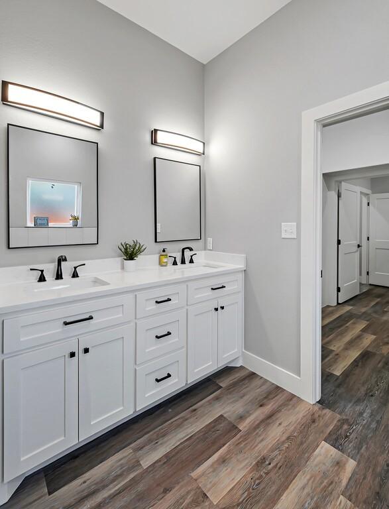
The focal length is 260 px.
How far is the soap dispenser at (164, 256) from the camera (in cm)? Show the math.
Opposite edges: (163, 248), (163, 266)
True size: about 17.1 cm
Size in the image = 266 - 248 = 18 px
Distance = focal length * true size / size in the image = 260 * 17.1 / 18 = 247.0 cm
